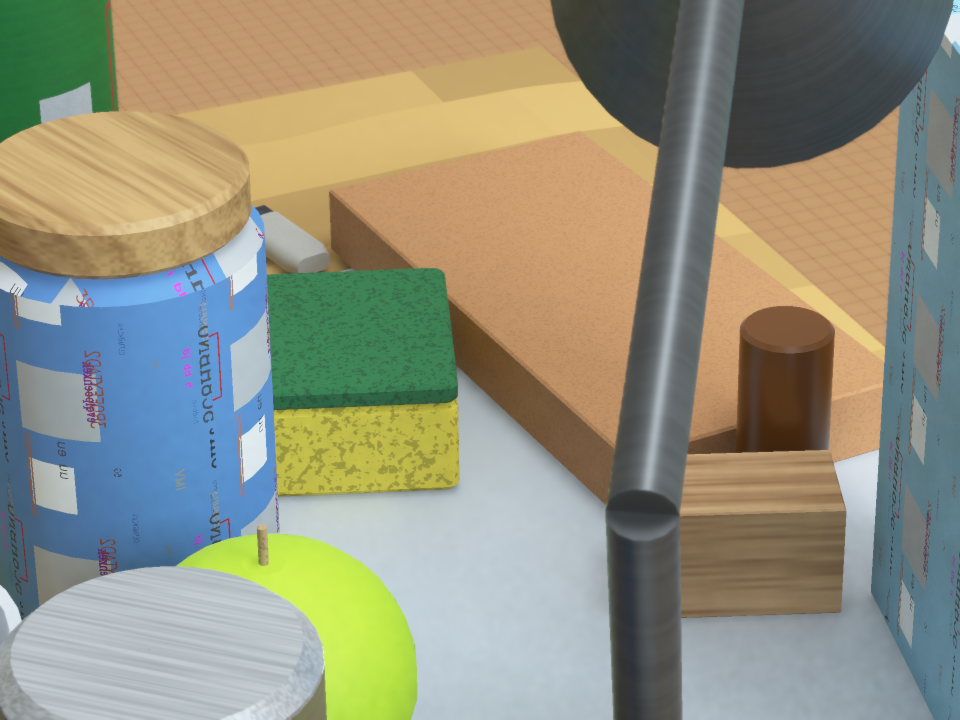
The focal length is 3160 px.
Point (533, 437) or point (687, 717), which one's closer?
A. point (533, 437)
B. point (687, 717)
B. point (687, 717)
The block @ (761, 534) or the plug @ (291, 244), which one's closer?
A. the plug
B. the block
B. the block
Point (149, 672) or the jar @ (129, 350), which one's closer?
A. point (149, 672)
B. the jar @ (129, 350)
A. point (149, 672)
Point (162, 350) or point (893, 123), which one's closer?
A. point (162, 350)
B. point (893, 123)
A. point (162, 350)
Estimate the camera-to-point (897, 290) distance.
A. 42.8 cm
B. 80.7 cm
B. 80.7 cm
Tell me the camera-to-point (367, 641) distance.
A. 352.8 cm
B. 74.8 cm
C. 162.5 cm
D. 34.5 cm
B. 74.8 cm
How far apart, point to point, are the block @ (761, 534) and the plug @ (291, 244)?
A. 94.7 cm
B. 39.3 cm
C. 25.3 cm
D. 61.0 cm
C. 25.3 cm
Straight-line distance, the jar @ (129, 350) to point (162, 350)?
0.8 cm
